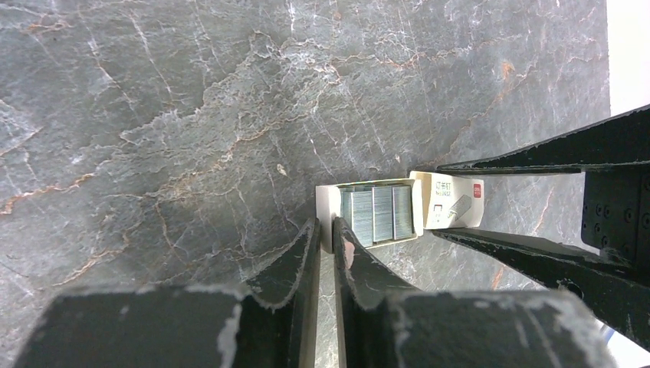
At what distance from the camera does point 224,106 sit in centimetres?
12.9

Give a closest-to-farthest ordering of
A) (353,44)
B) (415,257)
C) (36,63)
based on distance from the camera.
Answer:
(36,63), (353,44), (415,257)

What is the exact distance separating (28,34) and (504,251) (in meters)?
0.197

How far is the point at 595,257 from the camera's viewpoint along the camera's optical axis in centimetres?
13.7

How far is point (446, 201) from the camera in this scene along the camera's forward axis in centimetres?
18.3

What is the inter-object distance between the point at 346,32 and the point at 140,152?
110 mm

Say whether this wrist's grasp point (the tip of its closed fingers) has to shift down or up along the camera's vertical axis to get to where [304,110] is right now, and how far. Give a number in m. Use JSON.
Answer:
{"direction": "up", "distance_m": 0.052}

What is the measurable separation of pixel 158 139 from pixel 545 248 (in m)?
0.168

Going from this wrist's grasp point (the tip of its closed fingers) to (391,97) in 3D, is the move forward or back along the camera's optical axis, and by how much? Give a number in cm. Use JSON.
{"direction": "forward", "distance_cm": 3.3}

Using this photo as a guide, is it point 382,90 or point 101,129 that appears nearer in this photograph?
point 101,129

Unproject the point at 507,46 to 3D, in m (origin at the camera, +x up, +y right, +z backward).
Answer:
(0.108, 0.138, -0.256)

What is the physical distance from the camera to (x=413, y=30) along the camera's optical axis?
7.55 inches

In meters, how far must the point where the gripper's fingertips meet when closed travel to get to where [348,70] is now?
0.078

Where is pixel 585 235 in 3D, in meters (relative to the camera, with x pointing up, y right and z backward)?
(-0.027, 0.138, -0.177)

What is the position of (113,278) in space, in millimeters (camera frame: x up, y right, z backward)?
(-31, -72, -109)

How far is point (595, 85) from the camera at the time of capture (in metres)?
0.376

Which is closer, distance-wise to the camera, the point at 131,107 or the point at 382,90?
the point at 131,107

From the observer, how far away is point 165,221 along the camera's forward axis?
0.117 m

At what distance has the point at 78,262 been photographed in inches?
4.05

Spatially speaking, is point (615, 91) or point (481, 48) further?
point (615, 91)

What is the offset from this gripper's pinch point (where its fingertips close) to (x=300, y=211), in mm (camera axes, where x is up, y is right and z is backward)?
(7, -12, 0)

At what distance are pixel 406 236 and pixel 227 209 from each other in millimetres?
90

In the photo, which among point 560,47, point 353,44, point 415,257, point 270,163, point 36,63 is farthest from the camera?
point 560,47

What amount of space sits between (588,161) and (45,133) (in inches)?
7.46

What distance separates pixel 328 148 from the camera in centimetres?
15.8

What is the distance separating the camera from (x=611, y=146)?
122mm

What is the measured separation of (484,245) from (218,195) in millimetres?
130
